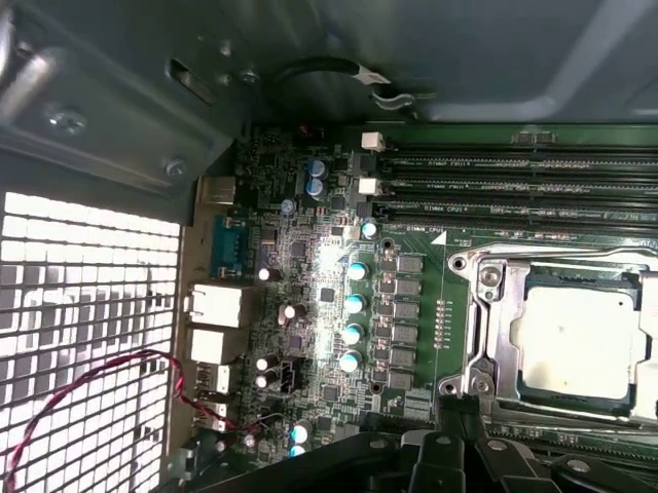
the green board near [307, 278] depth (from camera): 19.6 cm.
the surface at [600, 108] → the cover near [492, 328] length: 9.6 cm.
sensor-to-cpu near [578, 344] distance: 15.9 cm.
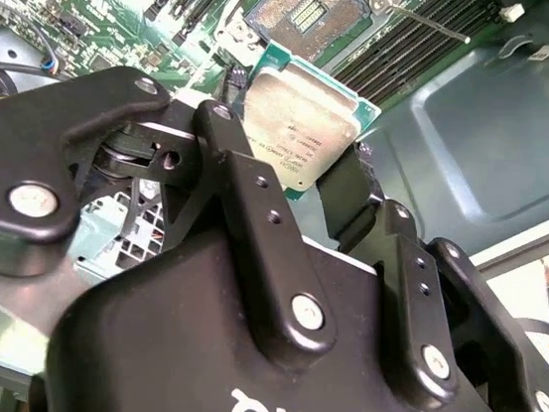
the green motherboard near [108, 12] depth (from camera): 23.6 cm.
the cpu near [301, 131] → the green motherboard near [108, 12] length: 16.9 cm.
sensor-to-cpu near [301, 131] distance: 14.7 cm.
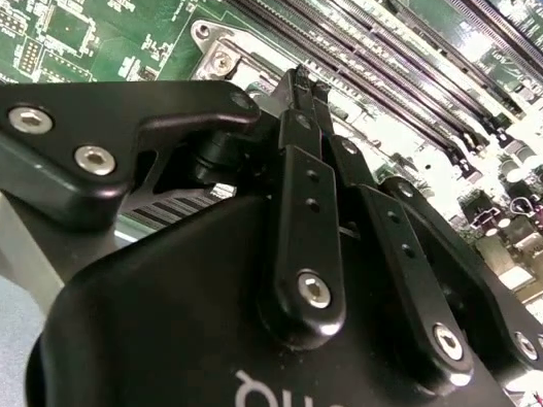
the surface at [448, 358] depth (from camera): 7.4 cm.
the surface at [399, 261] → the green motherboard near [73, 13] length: 14.9 cm.
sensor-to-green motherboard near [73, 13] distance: 15.3 cm.
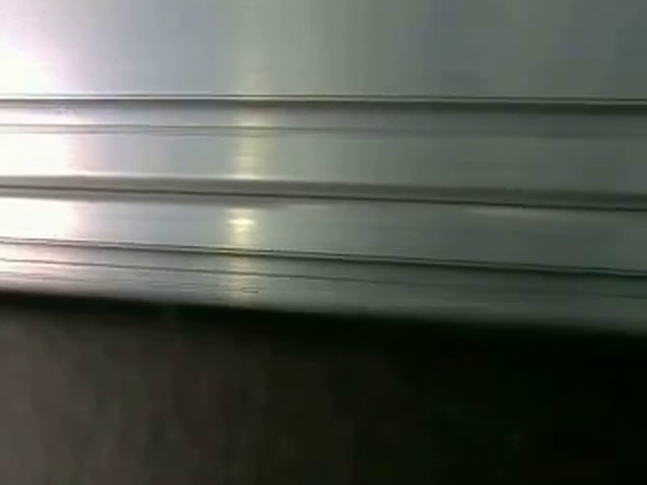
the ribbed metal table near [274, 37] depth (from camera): 19.8 cm.
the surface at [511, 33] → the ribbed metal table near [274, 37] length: 5.7 cm.
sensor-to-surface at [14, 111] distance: 21.3 cm.
